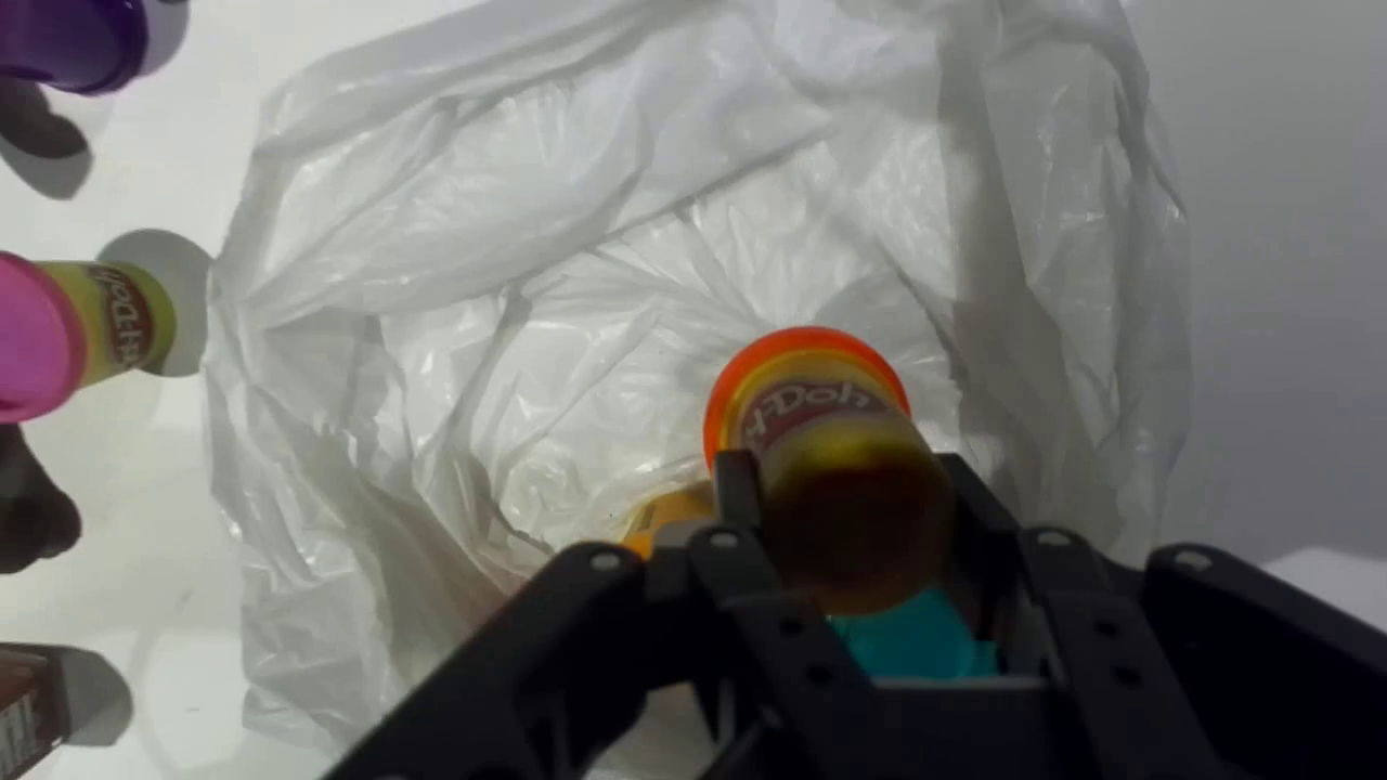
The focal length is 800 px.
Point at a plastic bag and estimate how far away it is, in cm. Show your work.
Location: (580, 187)
Edge pixels: (209, 424), (1172, 193)
Apparent span = sqrt((1172 - 209)^2 + (424 - 193)^2) = 990 px
Physical span ≈ 28.6 cm
Depth = focal length * physical span / apparent span = 800 * 28.6 / 990 = 23.1 cm
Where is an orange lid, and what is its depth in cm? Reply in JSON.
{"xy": [796, 339], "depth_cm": 19.6}
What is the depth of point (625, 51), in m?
0.219
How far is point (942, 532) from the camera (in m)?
0.151
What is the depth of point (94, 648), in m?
0.317
